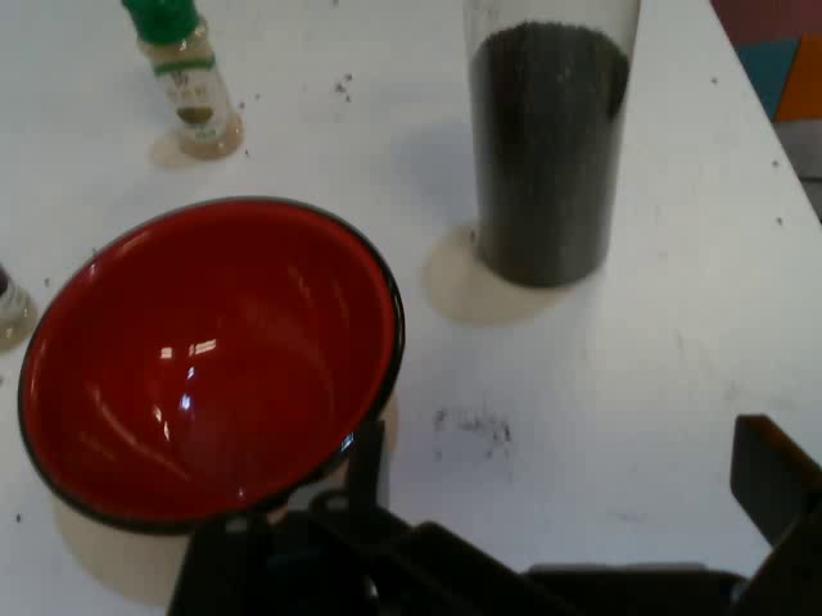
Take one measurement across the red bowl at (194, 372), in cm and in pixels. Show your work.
True size ≈ 15.4 cm
Edge pixels: (18, 417), (402, 308)
Size in the image = √((402 - 18)² + (417 - 308)²) = 399 px
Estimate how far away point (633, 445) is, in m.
0.326
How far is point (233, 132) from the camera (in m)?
0.460
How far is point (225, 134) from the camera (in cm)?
45.5
